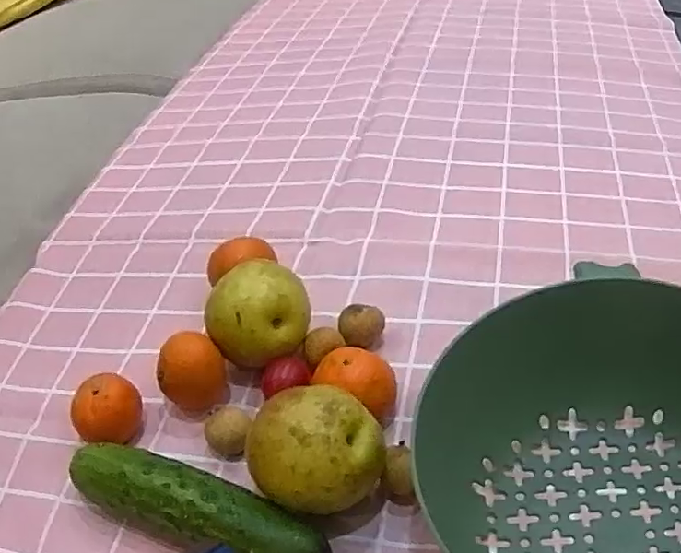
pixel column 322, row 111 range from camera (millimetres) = 670
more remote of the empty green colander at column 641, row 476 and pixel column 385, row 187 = pixel column 385, row 187
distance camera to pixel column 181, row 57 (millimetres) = 900
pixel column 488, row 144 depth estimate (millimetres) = 589
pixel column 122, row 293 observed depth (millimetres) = 496
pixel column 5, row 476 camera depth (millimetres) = 379
